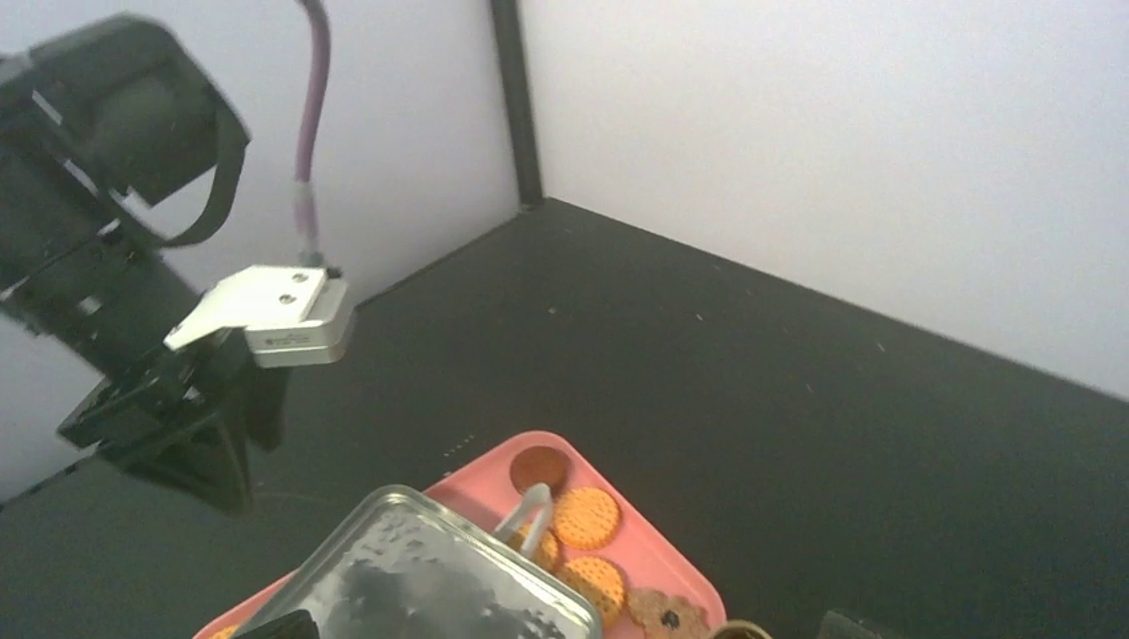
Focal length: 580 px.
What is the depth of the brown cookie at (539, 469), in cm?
45.8
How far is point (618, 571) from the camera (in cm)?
38.6
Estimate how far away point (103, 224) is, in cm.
24.8
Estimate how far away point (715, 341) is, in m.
0.57
